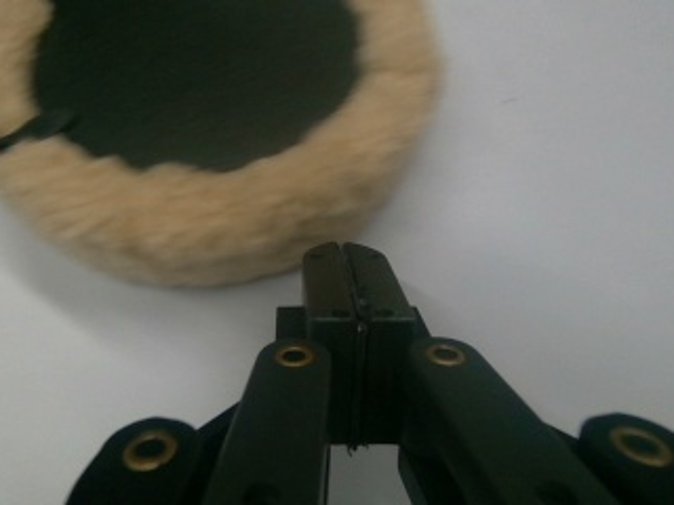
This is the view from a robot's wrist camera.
Q: Please tell me the depth of the spot at (496, 373) as seen from the camera. Tell me briefly.
A: Somewhere near 2.6 inches.
Q: Please determine how far apart the spot at (523, 283) and the spot at (668, 49) are. Answer in a sentence.
A: That's roughly 4.7 inches.
Q: Camera distance of the spot at (580, 43)? Tell me briefly.
A: Somewhere near 6.9 inches.
Q: The spot at (531, 91) and the spot at (523, 283): which of them is farther from the lens? Answer in a sentence.
A: That would be the spot at (531, 91).
Q: quick check: the spot at (384, 329) or the spot at (668, 49) closer to cam? Answer in a sentence.
A: The spot at (384, 329) is nearer.
Q: I'd like the distance from the camera to the spot at (609, 285). Tell me briefly.
A: Approximately 5.1 inches.
Q: Measure the spot at (609, 285) to the spot at (384, 329), straight line. Tell me briefly.
A: About 3.3 inches, straight-line.
